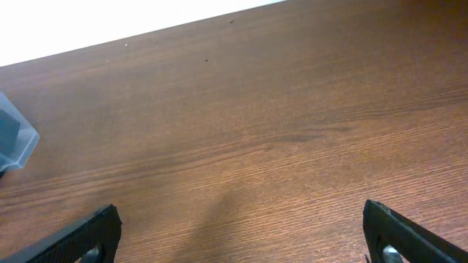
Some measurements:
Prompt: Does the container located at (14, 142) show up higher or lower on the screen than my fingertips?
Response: higher

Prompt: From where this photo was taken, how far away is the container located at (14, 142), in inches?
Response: 12.5

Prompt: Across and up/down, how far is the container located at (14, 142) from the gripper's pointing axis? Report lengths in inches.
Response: left by 11.6 / down by 3.0

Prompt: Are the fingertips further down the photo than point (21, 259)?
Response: no

